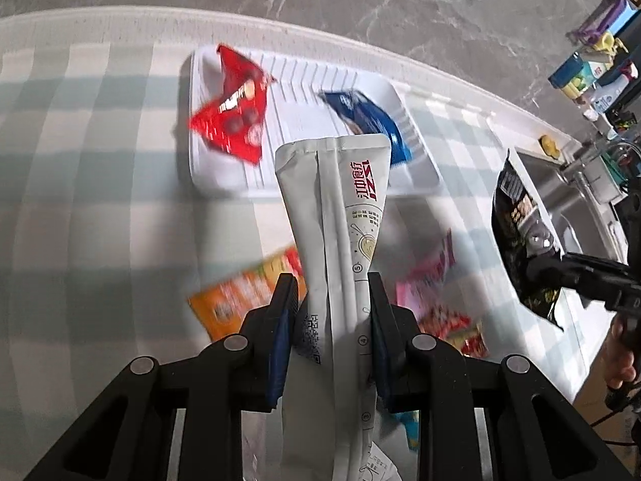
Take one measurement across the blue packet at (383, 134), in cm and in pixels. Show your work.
True span ≈ 12.4 cm
Opposite edges: (335, 91), (410, 159)
Span in pixels = √((410 − 335)² + (159 − 91)²) = 101 px
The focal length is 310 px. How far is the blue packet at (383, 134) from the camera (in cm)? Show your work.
Distance from the camera = focal length × true span / span in pixels = 310 × 12.4 / 101 = 38.1 cm
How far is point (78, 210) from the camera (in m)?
0.189
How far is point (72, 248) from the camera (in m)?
0.175
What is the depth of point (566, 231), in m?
0.983
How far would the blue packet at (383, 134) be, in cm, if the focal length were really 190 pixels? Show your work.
Distance from the camera = focal length × true span / span in pixels = 190 × 12.4 / 101 = 23.3 cm
